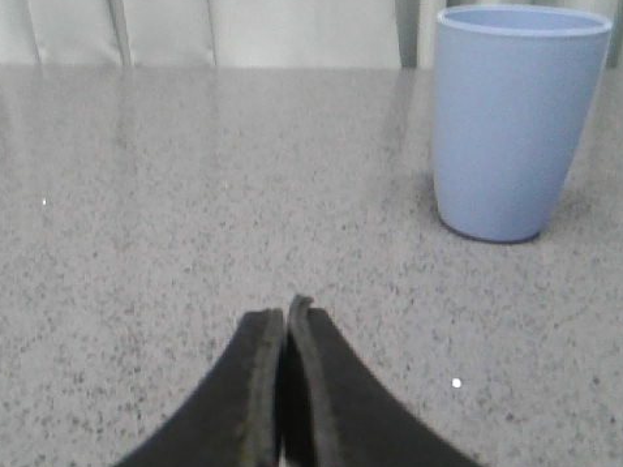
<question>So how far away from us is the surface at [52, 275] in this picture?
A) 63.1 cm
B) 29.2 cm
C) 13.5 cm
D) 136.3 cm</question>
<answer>B</answer>
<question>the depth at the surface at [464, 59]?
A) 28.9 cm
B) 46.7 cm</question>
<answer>A</answer>
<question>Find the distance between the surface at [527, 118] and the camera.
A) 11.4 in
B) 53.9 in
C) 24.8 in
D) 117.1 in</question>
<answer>A</answer>
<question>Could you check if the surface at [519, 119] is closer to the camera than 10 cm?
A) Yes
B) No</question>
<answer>B</answer>
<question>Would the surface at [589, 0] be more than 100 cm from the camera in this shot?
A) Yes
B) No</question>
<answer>B</answer>
